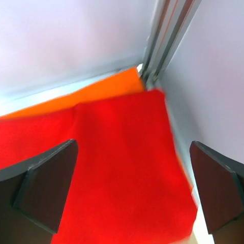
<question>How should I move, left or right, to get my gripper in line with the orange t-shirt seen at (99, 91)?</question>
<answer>left</answer>
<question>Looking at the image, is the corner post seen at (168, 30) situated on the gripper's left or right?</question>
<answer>right</answer>
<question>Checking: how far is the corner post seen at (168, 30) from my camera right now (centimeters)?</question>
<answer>22.3</answer>
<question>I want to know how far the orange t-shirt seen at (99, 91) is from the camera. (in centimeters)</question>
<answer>27.4</answer>
